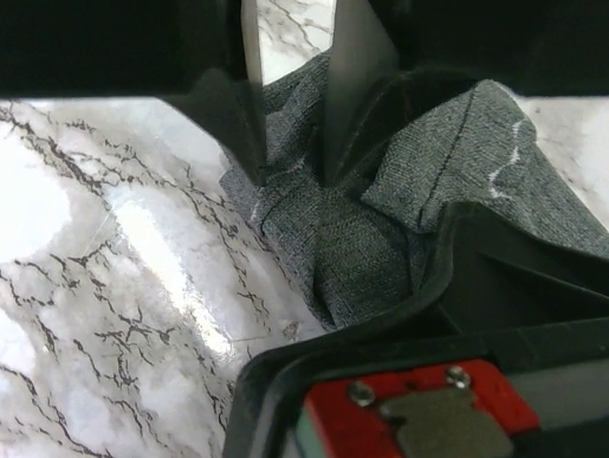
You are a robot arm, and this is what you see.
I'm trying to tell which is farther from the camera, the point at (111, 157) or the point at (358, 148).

The point at (111, 157) is the more distant one.

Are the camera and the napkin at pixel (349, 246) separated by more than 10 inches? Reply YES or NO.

NO

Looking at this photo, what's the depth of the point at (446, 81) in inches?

Maybe 2.8 inches.

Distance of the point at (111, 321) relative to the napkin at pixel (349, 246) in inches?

About 3.4 inches, straight-line.

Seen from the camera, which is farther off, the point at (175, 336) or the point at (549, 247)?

The point at (175, 336) is farther.

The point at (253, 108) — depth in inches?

Depth: 3.5 inches.

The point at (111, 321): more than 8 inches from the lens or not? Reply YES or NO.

NO

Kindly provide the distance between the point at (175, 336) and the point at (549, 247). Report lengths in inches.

Around 4.6 inches.

